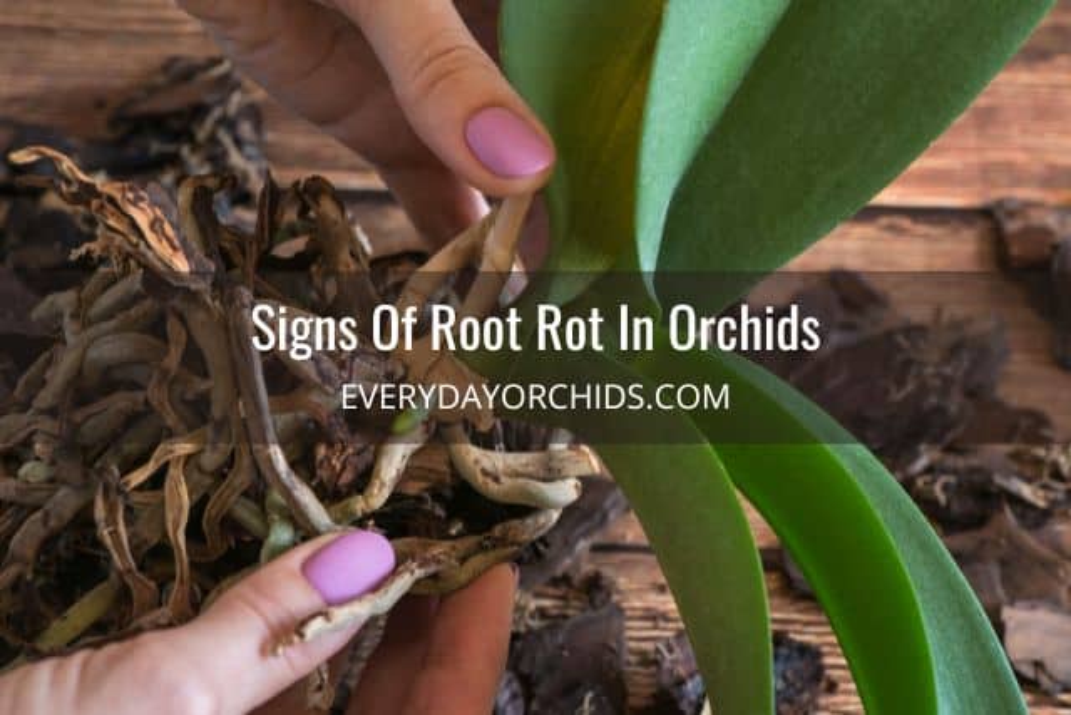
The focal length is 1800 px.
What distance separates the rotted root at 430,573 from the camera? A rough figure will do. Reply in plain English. 0.29 m or so.
